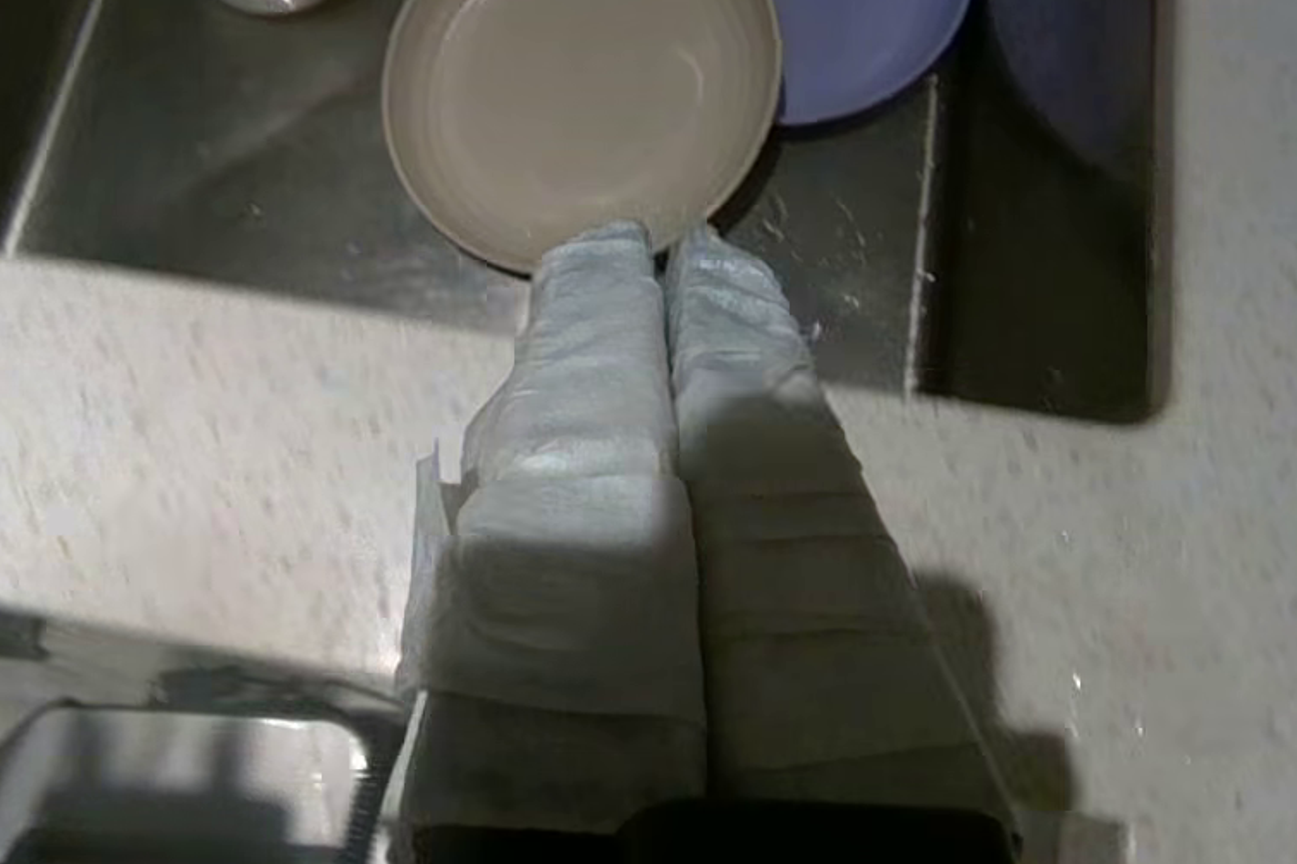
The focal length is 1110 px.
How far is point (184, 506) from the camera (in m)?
0.30
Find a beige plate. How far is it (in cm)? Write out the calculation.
Location: (583, 42)
Endpoints: (385, 105), (778, 39)
Size in the image = sqrt((778 - 385)**2 + (105 - 39)**2) = 399 px
True size ~ 18.8 cm
Distance = focal length * true size / size in the image = 1110 * 18.8 / 399 = 52.3 cm
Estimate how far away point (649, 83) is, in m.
0.52
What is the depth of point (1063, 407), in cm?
34.6
